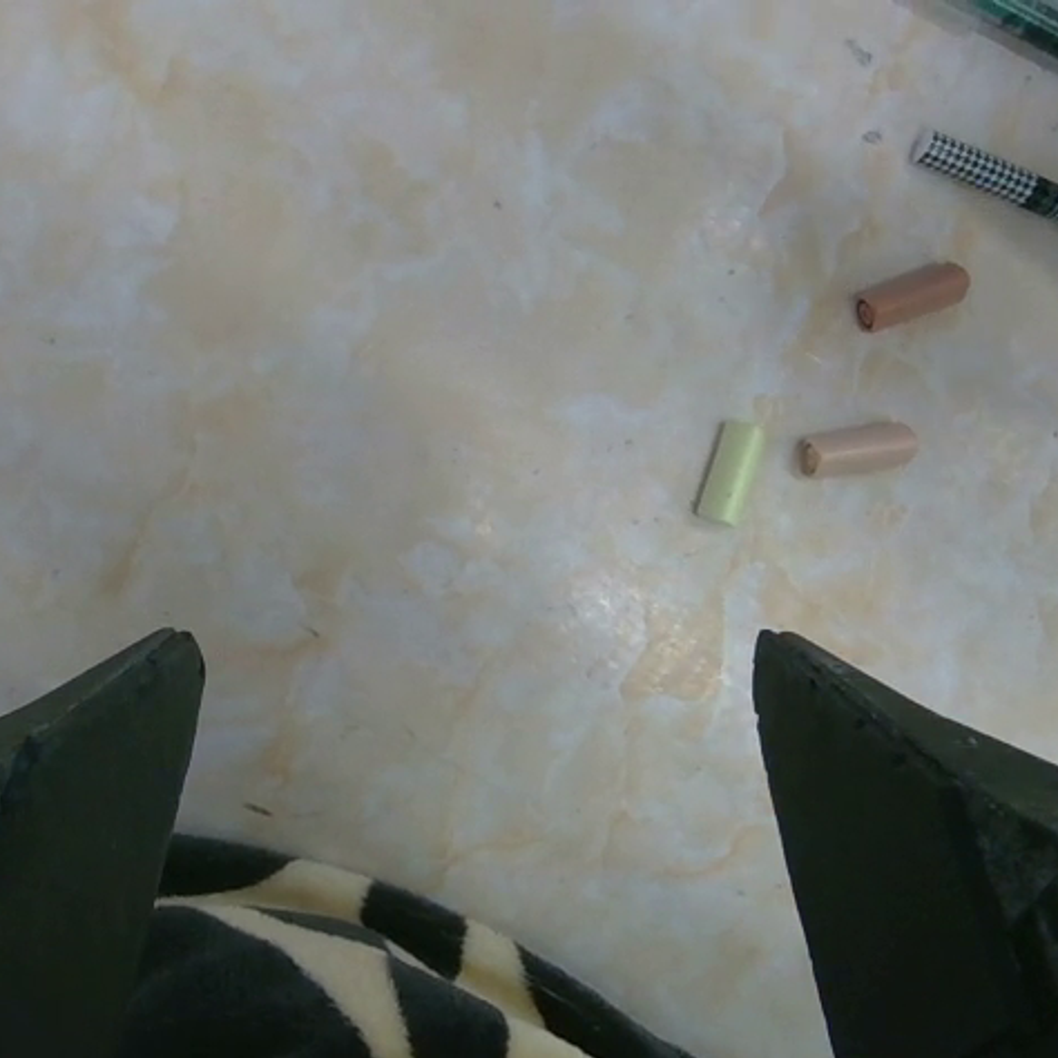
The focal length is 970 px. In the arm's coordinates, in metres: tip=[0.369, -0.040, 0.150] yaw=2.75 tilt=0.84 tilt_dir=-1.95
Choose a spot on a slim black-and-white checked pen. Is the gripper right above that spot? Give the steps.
Slim black-and-white checked pen: pixel (940, 155)
Spot straight below the gripper: (481, 584)
Gap right in the picture ≈ 0.135 m
Gap up in the picture ≈ 0.127 m
Picture right, in the arm's axes = (cos(yaw), sin(yaw)) = (cos(2.75), sin(2.75)) = (-0.924, 0.382)
Picture up, in the arm's axes = (-sin(yaw), cos(yaw)) = (-0.382, -0.924)
Move = gap right × picture right + gap up × picture up = 0.135 × (-0.924, 0.382) + 0.127 × (-0.382, -0.924) = (-0.173, -0.066) m
New position = tip + move = (0.369, -0.040) + (-0.173, -0.066) = (0.196, -0.106) m
Distance to move = √((-0.173)² + (-0.066)²) = 0.185 m
Lined up (within 0.02 m)? 0.185 ≥ 0.02, so no
